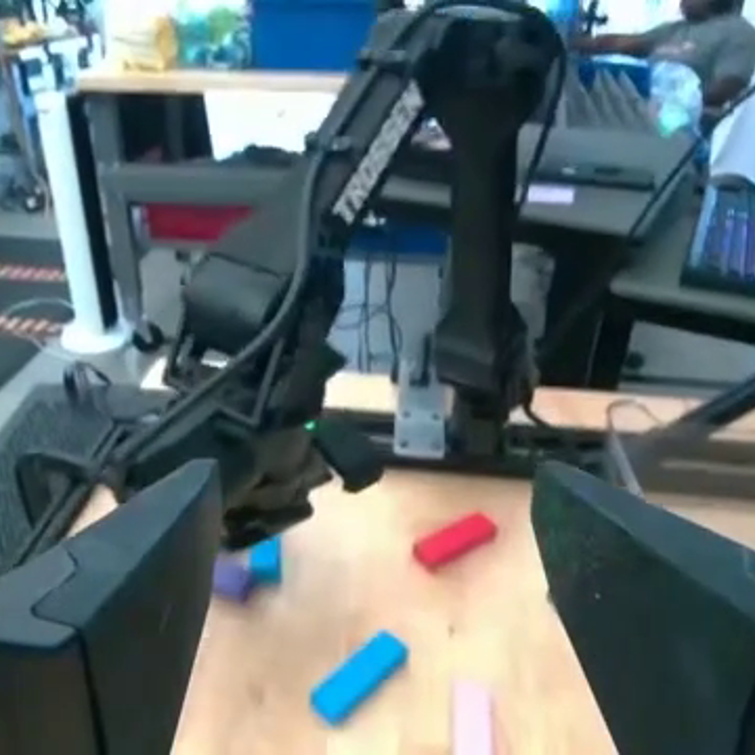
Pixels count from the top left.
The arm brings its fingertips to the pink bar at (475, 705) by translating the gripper 9.4 cm right, 29.6 cm down and 25.0 cm forward.
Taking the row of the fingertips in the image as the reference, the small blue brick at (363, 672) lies below it.
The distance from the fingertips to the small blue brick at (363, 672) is 39.8 cm.
